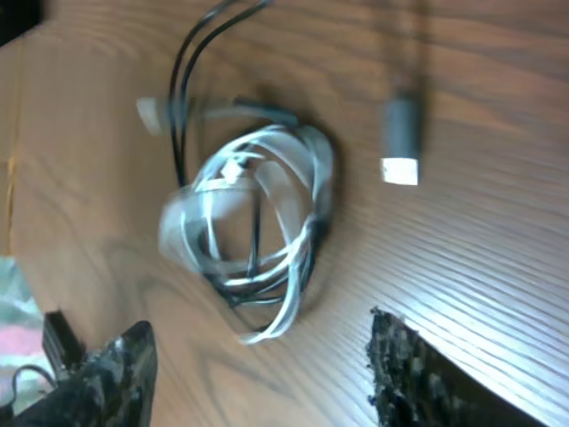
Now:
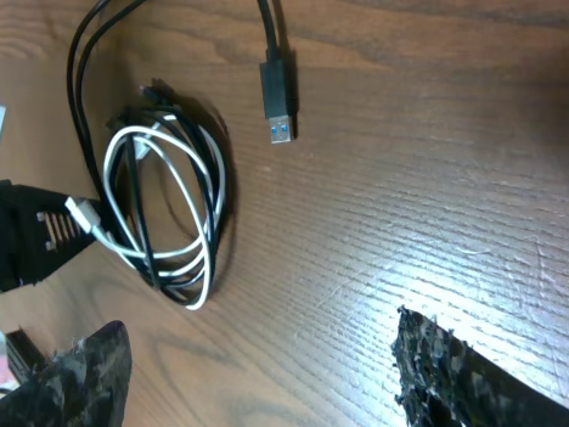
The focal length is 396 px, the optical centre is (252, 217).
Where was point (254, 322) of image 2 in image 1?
[321, 361]
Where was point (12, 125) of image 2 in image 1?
[89, 116]
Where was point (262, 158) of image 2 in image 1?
[361, 199]
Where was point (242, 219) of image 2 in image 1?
[328, 256]
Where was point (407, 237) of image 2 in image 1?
[521, 312]
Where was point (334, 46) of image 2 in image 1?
[468, 102]
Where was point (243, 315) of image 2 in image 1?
[310, 351]
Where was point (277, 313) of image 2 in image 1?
[350, 357]
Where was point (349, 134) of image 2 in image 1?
[469, 193]
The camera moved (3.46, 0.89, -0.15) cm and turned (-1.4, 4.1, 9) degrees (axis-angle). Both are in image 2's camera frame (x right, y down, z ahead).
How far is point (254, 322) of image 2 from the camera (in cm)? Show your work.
Match in image 1: (321, 361)
Lens distortion: small
With the camera's turn undone = (321, 361) rotated by (1.4, -4.1, -9) degrees = (312, 338)
Parallax in x = 312 - 254 = 58 px
Pixels from centre = 312 - 252 = 60 px
Depth = (focal length · move right - pixels from centre · move ahead) / parallax = (396 · 3.46 - 60 · (-0.15)) / 58 = (1370.16 - (-9)) / 58 = 1379.16 / 58 = 23.8 cm
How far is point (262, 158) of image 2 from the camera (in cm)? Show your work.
Match in image 1: (361, 199)
Lens distortion: small
With the camera's turn undone = (361, 199) rotated by (1.4, -4.1, -9) degrees = (327, 175)
Parallax in x = 327 - 262 = 65 px
Pixels from centre = 327 - 252 = 75 px
Depth = (focal length · move right - pixels from centre · move ahead) / parallax = (396 · 3.46 - 75 · (-0.15)) / 65 = (1370.16 - (-11.25)) / 65 = 1381.41 / 65 = 21.3 cm
